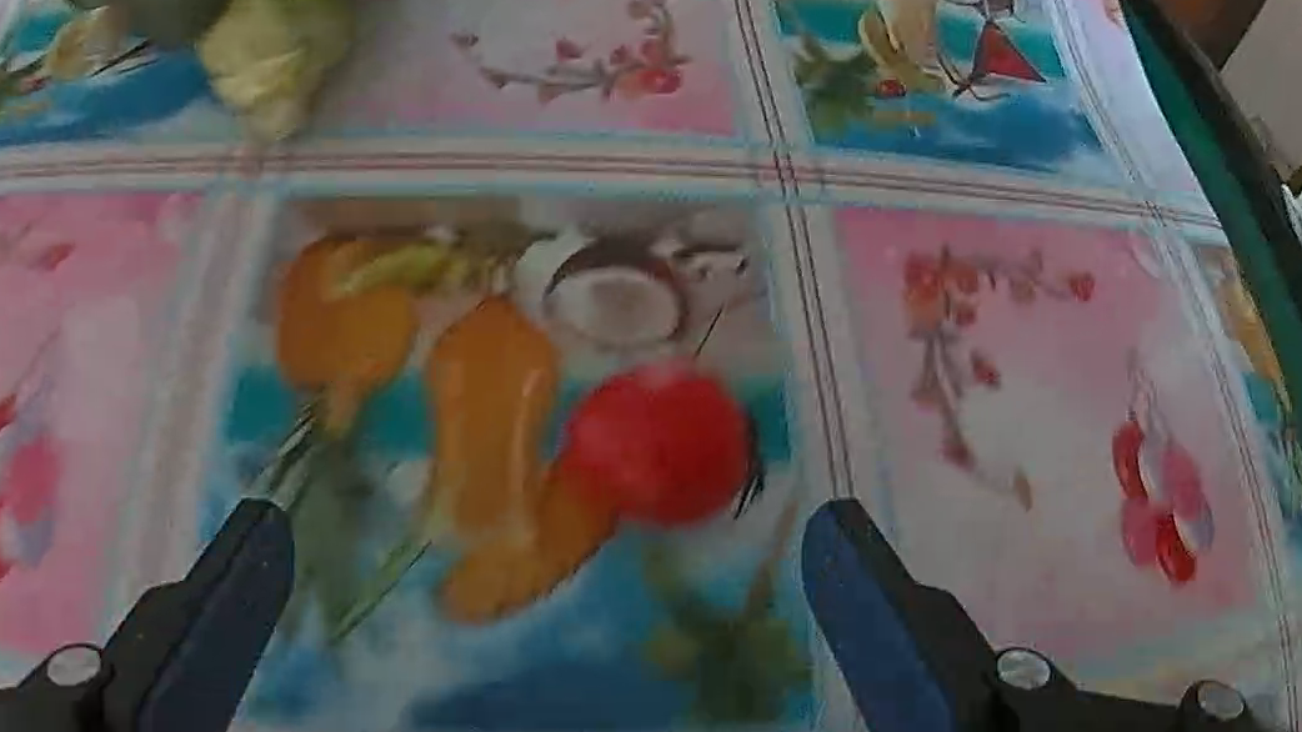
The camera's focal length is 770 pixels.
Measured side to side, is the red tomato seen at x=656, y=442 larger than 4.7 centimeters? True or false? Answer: False
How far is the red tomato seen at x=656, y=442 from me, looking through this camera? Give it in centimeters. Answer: About 13.1 centimeters from the camera.
